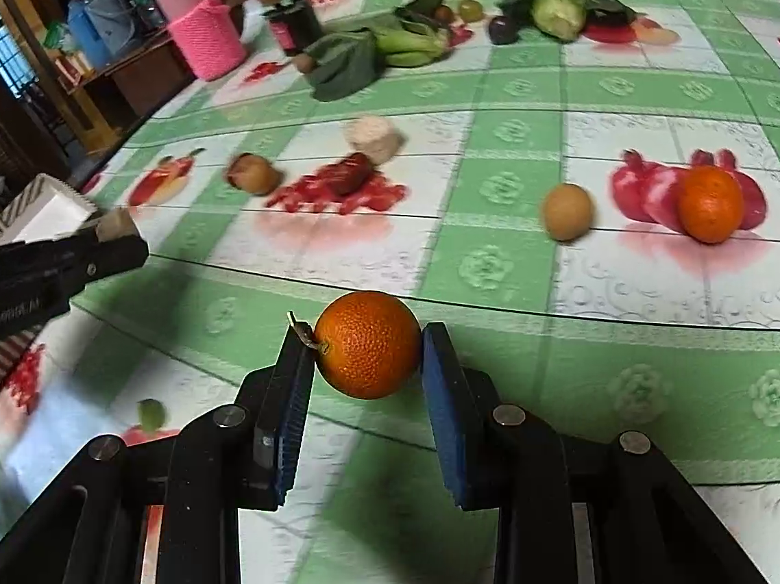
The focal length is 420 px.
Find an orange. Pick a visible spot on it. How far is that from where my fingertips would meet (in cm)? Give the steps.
Where the fingertips would meet: at (362, 346), depth ≈ 12.9 cm
Orange: at (369, 337), depth ≈ 10.9 cm
Forward = object depth − fingertip depth = 10.9 − 12.9 = -2.0 cm
Right of the fingertips ≈ 0.2 cm
Down from the fingertips ≈ -0.8 cm
Straight-line distance = √(forward² + right² + down²) = √((-2.0)² + 0.2² + (-0.8)²) = 2.2 cm
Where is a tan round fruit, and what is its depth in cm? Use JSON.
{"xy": [567, 207], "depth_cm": 15.9}
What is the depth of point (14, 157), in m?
2.768
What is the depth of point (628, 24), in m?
0.283
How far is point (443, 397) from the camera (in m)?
0.087
